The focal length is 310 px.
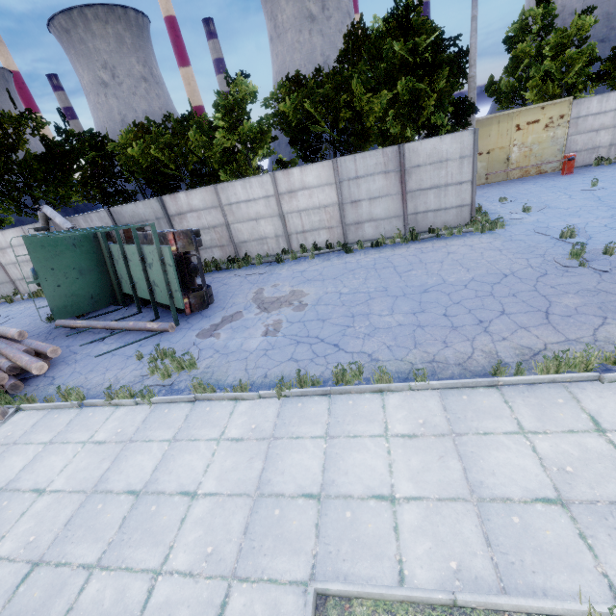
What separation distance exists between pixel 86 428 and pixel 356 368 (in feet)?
19.7

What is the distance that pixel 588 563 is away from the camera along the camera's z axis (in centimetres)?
321

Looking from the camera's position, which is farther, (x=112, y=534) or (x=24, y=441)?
(x=24, y=441)

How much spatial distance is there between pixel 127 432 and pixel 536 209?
17.0 m

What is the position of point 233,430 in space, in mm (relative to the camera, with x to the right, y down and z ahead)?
(-1405, 2311, 5801)

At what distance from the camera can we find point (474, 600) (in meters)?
3.04

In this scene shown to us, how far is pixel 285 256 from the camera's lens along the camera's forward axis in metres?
14.5

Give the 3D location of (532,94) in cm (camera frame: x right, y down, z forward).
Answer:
(1776, -1685, 2434)

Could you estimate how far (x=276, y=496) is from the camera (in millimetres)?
4516

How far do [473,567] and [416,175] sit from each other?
509 inches

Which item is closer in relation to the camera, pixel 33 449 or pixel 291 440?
pixel 291 440

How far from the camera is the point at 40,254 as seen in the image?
11406 millimetres

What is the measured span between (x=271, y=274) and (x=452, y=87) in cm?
1431

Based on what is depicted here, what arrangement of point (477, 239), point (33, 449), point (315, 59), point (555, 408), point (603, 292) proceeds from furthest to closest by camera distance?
point (315, 59) → point (477, 239) → point (603, 292) → point (33, 449) → point (555, 408)

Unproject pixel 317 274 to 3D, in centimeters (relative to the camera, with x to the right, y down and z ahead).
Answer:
(36, -129, 1198)

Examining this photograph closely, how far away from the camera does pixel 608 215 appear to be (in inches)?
448

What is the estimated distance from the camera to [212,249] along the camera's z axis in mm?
15719

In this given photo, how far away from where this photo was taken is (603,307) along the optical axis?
6.80 m

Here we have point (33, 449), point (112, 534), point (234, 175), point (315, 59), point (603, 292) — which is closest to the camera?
point (112, 534)

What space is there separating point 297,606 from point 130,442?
4381 millimetres

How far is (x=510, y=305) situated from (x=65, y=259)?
1519cm

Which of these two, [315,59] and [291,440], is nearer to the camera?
[291,440]

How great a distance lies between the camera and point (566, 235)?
1012 cm
